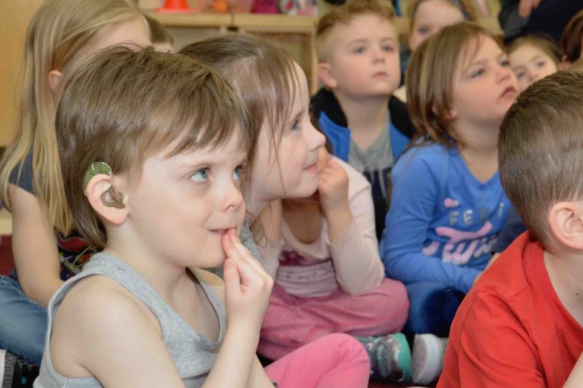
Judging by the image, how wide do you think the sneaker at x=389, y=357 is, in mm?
~75 mm

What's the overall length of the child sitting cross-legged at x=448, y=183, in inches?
~24.5 in

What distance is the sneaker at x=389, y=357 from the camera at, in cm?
~190.8 cm

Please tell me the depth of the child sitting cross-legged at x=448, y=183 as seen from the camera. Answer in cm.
~209.5 cm

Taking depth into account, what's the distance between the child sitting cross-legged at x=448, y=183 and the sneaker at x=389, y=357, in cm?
~35.3 cm

